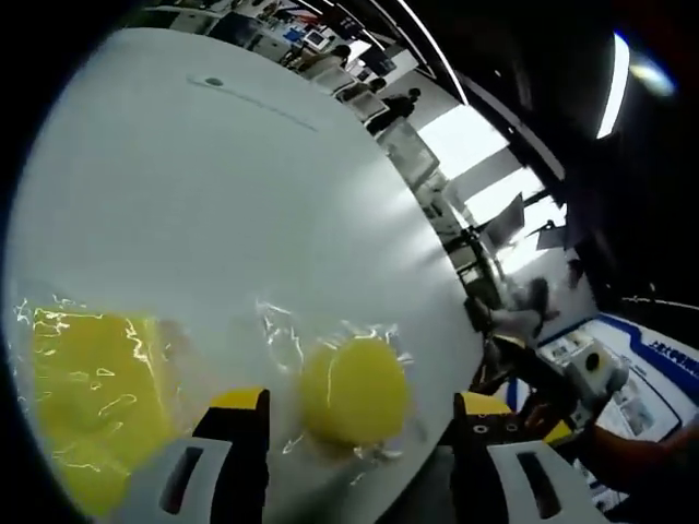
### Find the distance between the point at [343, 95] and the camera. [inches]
Somewhere near 84.3 inches.

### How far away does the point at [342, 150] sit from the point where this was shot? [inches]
Roughly 16.9 inches.

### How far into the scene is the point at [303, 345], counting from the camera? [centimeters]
Somewhere near 16.8 centimeters.

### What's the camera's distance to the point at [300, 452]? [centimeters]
Somewhere near 12.1 centimeters.

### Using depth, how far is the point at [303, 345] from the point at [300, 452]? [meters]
Just about 0.081 meters.

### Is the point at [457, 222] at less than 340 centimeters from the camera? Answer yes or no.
Yes

